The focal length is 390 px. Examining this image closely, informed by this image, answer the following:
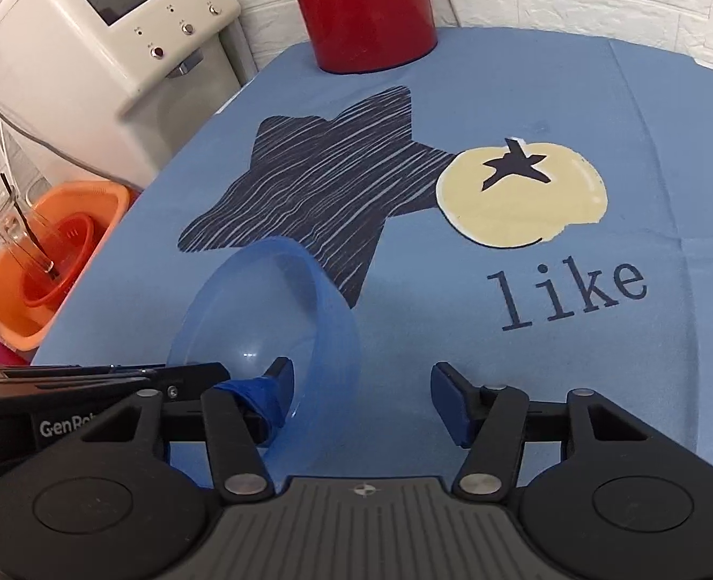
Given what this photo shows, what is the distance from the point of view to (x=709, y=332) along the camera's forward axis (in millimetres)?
139

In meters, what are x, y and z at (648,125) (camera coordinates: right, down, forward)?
(0.224, -0.123, 0.226)

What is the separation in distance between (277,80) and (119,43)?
7.36 inches

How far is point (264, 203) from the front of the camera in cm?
26.9

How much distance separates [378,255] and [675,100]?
30.3 cm

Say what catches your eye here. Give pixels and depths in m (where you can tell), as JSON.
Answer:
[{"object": "white machine", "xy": [115, 28], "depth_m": 0.296}, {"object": "translucent blue bowl", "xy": [265, 317], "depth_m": 0.165}, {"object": "orange basin", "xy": [2, 307]}, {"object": "blue tablecloth", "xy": [626, 367], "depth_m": 0.147}]

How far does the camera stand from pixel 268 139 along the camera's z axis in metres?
0.318

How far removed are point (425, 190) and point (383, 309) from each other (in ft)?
0.283

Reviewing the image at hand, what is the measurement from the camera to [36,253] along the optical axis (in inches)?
18.44

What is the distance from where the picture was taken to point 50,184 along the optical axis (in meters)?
0.585

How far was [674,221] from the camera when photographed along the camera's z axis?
17.8 cm

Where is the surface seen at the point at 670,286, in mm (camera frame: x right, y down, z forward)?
(162, 1, 159)

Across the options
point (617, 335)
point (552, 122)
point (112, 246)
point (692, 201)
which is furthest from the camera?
point (112, 246)

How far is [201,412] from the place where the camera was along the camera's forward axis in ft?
0.275

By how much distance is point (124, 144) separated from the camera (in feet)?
1.351

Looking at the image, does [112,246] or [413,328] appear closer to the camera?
[413,328]

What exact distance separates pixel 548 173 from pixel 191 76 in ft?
1.557

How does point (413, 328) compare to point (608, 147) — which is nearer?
point (413, 328)
